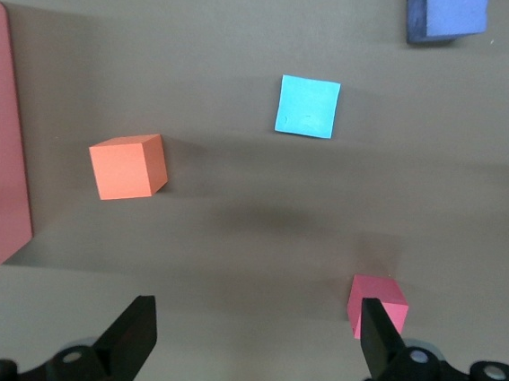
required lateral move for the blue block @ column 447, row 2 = right
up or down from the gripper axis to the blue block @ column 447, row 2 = up
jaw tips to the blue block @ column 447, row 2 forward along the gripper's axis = 192 millimetres
